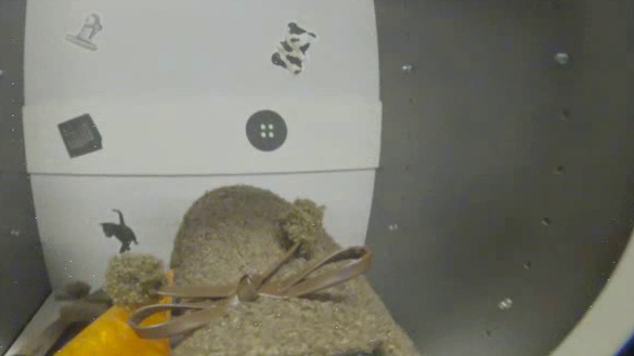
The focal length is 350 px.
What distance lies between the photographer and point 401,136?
0.335 metres

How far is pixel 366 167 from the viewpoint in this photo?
0.377 metres

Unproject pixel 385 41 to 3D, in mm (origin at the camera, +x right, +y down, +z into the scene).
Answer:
(79, -152, 335)

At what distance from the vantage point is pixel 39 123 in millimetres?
253

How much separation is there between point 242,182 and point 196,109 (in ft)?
0.300

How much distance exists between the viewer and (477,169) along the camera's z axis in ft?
0.783

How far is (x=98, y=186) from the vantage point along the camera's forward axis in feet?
0.958

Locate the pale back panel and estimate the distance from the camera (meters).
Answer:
(203,55), 0.293 meters

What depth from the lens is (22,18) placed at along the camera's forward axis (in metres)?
0.213

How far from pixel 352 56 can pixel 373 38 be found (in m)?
0.036

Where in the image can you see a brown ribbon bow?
[249,289]

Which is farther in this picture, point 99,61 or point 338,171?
point 338,171

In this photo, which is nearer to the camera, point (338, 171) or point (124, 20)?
point (124, 20)

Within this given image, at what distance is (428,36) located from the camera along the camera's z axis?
0.270 metres

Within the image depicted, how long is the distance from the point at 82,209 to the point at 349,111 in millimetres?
290

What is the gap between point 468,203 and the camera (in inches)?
9.77

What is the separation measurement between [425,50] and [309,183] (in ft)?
0.604

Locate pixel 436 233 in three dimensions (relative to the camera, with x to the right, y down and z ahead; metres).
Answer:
(0.103, 0.053, 0.285)
